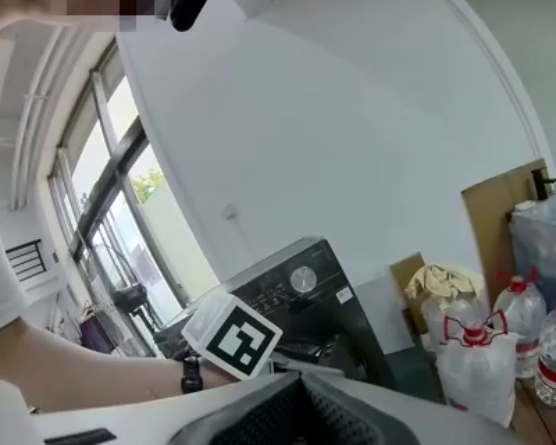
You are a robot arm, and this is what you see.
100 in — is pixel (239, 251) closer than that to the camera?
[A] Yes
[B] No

[A]

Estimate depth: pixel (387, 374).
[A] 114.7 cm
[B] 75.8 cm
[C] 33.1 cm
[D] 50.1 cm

[D]

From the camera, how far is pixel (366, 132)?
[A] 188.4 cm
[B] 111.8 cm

[B]

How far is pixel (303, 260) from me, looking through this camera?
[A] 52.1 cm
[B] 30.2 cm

[A]

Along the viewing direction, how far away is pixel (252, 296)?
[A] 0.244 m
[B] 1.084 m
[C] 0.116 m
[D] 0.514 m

[D]

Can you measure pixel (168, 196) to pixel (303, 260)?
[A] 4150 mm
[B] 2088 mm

[B]

